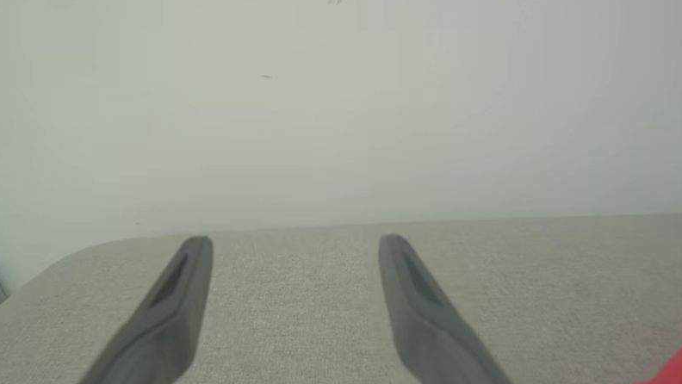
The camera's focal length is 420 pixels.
What's the camera's distance to point (151, 167)? -> 27.5 inches
How far is point (668, 144) from point (398, 296)? -> 29.6 inches
Please tell me the depth of point (369, 331) as seen from the camera. -> 12.6 inches
What's the depth to point (375, 27)? -> 24.0 inches
How distant is point (375, 27) from point (369, 331)? -> 17.5 inches
What's the z-distance of point (398, 296) from the camera? -> 3.5 inches
In this picture, how far from the camera is point (30, 112)? -> 26.2 inches
From this vantage point, how far off is point (668, 144)? -> 26.0 inches
